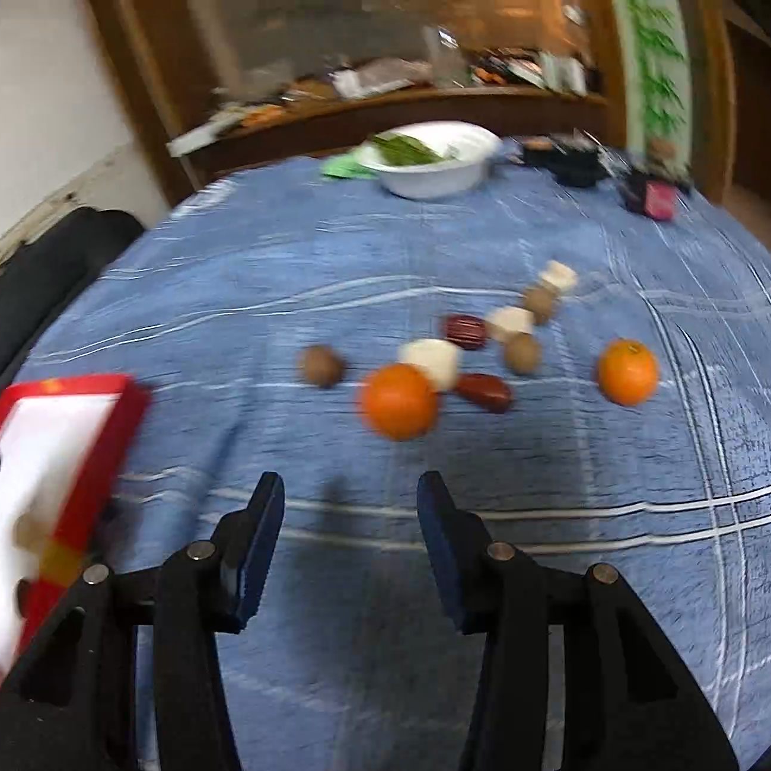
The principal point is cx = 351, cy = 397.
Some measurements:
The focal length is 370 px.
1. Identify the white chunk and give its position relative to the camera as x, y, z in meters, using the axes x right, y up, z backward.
0.039, 0.015, -0.166
